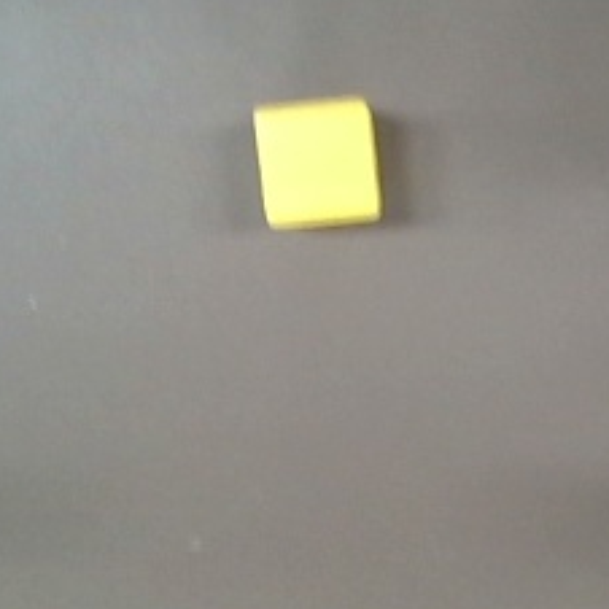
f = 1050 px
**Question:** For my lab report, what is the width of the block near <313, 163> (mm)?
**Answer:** I'd estimate 51 mm.

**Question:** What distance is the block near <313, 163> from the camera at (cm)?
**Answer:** Estimated at 45.1 cm.

